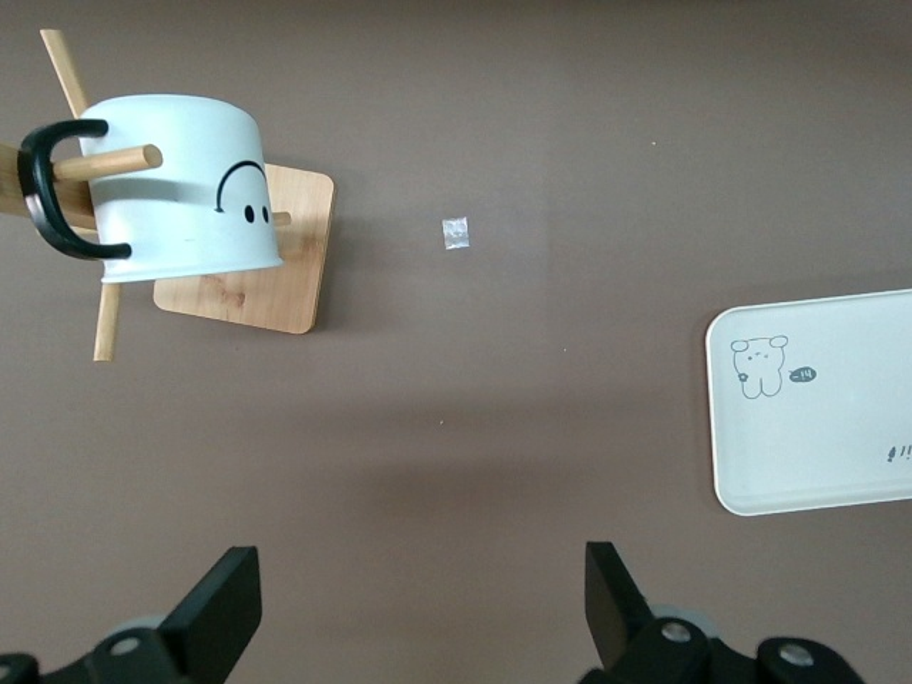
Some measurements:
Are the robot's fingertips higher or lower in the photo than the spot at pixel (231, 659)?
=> The robot's fingertips are higher in the photo.
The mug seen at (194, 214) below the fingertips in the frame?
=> No.
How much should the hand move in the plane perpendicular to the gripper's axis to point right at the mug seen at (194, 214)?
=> Move 4.8 inches left and 4.7 inches up to align with the mug.
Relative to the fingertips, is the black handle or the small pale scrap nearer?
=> It's the black handle.
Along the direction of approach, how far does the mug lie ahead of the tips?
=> That'd be 4.7 inches.
